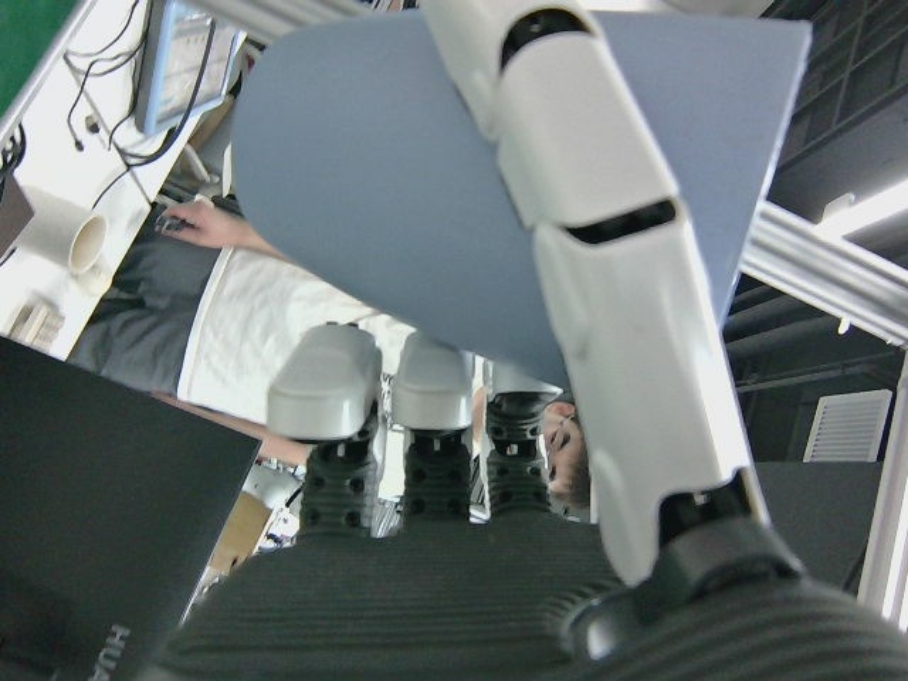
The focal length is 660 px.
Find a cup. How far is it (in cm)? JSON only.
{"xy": [64, 233], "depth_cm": 80.1}
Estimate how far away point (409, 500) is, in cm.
18.1
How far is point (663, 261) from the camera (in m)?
0.075
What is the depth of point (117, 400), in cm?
69.1
